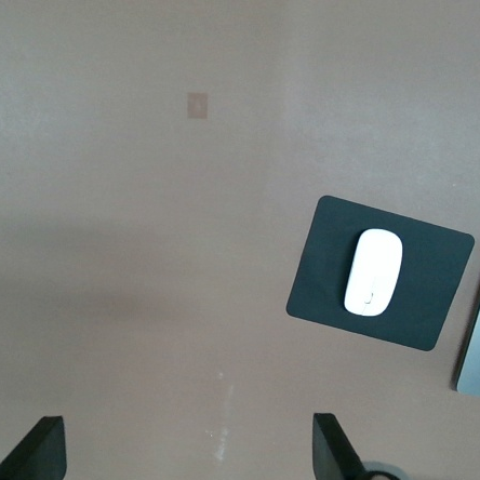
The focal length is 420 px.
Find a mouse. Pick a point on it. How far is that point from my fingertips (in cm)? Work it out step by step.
Where the fingertips would meet: at (191, 422), depth ≈ 16.4 cm
Mouse: at (373, 271), depth ≈ 51.8 cm
Ahead = object depth - fingertip depth = 51.8 - 16.4 = 35.4 cm
Right of the fingertips ≈ 20.4 cm
Down from the fingertips ≈ -5.3 cm
Straight-line distance = √(ahead² + right² + down²) = √(35.4² + 20.4² + (-5.3)²) = 41.2 cm
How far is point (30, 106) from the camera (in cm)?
51.0
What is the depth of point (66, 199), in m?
0.53
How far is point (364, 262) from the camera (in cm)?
51.7
